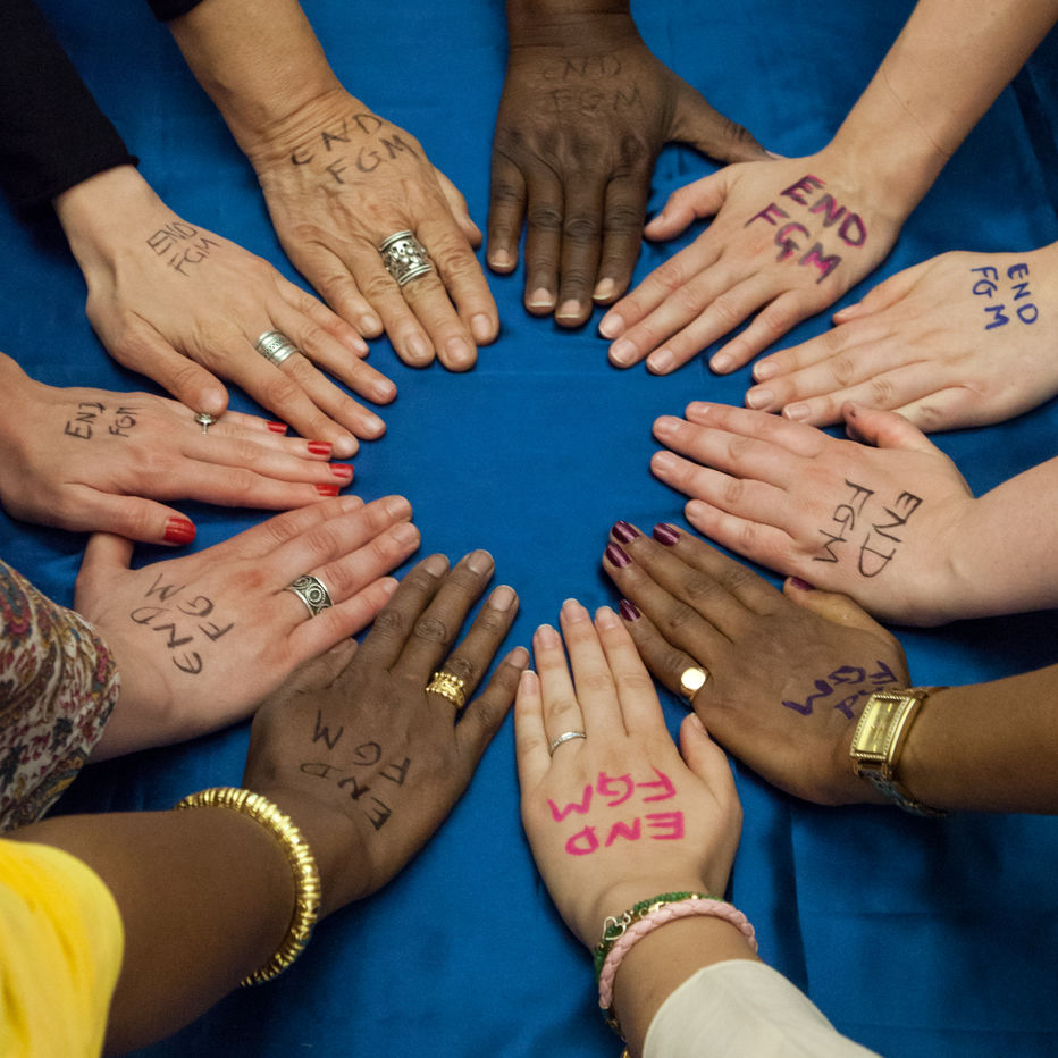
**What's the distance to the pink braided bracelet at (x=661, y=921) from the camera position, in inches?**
22.7 inches.

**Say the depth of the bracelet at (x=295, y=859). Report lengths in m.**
0.573 meters.

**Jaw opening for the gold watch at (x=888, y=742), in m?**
0.024 meters.

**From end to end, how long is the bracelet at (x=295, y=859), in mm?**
74 millimeters.

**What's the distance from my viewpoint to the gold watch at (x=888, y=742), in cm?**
60.6 centimeters.

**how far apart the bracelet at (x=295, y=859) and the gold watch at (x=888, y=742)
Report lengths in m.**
0.265 meters.

